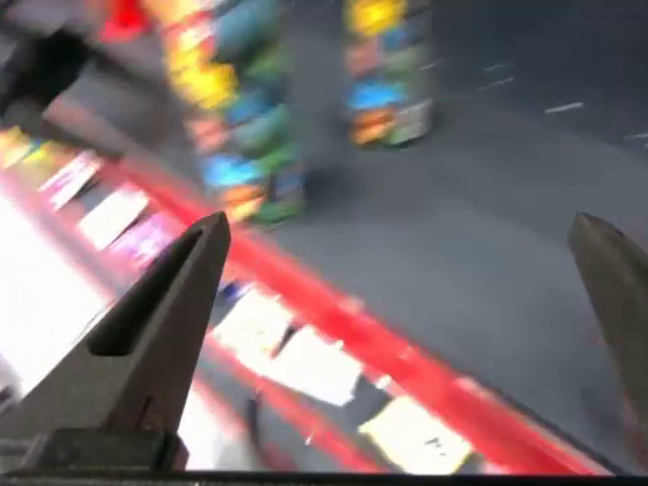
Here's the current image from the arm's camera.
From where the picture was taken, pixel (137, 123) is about 474 millimeters away.
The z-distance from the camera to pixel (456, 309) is 295 millimeters.
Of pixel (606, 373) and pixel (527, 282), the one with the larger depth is pixel (527, 282).
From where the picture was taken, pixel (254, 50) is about 244 millimeters away.
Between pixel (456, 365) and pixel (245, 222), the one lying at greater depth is pixel (245, 222).
